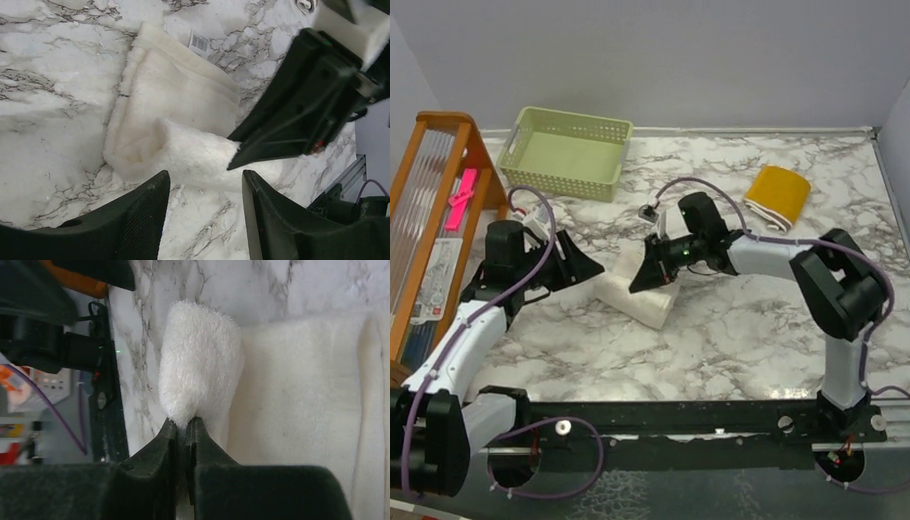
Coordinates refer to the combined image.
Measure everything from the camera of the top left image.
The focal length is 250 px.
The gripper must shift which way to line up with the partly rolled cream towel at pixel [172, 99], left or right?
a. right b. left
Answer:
b
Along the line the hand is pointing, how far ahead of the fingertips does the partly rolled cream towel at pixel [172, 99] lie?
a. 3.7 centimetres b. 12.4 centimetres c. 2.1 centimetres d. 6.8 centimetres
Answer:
b
